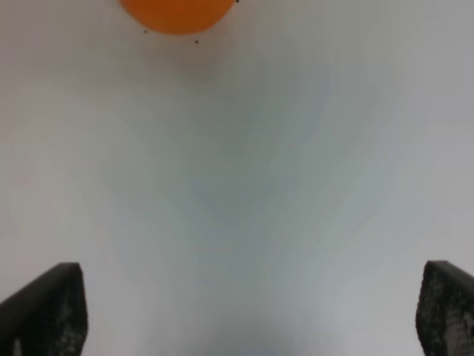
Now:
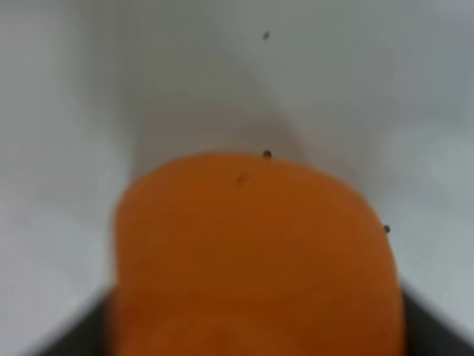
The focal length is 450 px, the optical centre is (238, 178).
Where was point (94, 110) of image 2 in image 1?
out of view
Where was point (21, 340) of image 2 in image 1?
[53, 37]
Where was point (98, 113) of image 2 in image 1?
out of view
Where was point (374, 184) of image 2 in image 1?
out of view
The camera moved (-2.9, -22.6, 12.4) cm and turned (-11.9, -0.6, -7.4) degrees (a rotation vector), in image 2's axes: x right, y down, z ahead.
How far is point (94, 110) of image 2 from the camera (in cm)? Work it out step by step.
Match in image 1: out of view, so can't triangulate
Depth by eye ≈ 13.0 cm
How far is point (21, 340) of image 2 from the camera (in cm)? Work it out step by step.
Match in image 1: (53, 37)
Lens distortion: small
Corrected for the turn = (53, 37) rotated by (11.9, 0.6, 7.4) degrees = (68, -99)
Disparity in y = -99 − 340 = -439 px
Pixels from centre = -99 − 178 = -277 px
Depth = (focal length × move down − pixels from centre × move ahead) ÷ disparity = (450 × (-22.6) − (-277) × 12.4) ÷ (-439) = (-10170 − (-3434.8)) ÷ (-439) = -6735.2 ÷ (-439) = 15.3 cm
